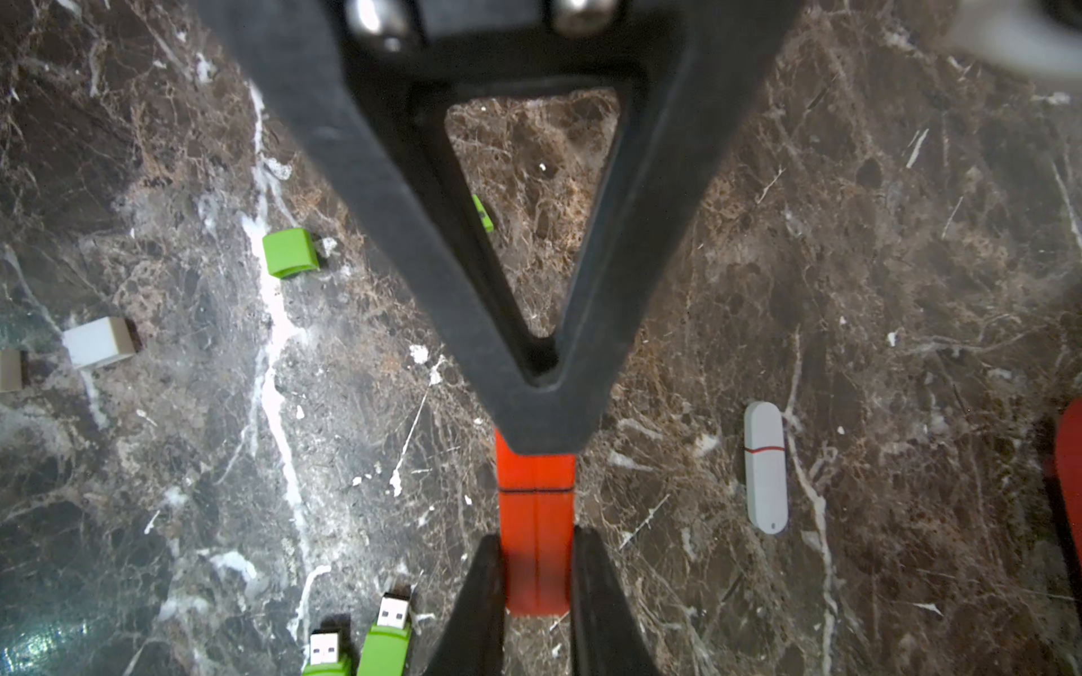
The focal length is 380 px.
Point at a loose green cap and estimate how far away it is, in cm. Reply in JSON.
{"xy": [291, 250], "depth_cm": 16.7}
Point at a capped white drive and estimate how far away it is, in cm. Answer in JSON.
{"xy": [764, 468], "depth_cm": 18.8}
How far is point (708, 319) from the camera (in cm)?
19.7
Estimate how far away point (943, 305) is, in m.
0.214
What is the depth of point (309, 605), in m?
0.168
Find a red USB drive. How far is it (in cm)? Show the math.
Pixel: (535, 508)
Edges: (500, 524), (573, 521)
Size in the image = √((573 − 500)² + (524 − 521)²) = 73 px
Real size ≈ 1.7 cm
Depth = focal length × real size ÷ size in the image = 380 × 1.7 ÷ 73 = 8.8 cm
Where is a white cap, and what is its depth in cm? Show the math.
Pixel: (97, 343)
Edges: (93, 320), (108, 364)
Size in the image = √((108 − 93)² + (364 − 320)²) = 46 px
Real size ≈ 1.8 cm
Depth = focal length × real size ÷ size in the image = 380 × 1.8 ÷ 46 = 14.9 cm
